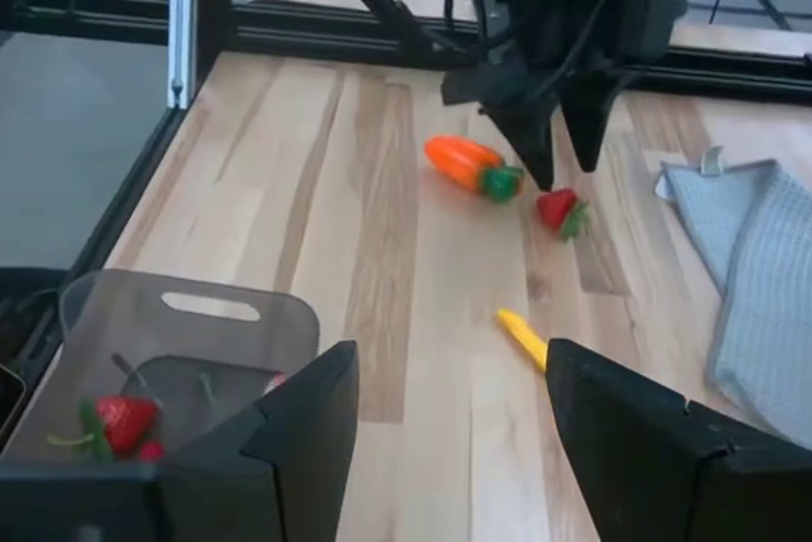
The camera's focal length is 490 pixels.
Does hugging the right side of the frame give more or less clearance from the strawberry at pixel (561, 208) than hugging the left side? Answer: less
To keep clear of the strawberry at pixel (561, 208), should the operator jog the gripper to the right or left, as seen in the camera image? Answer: left
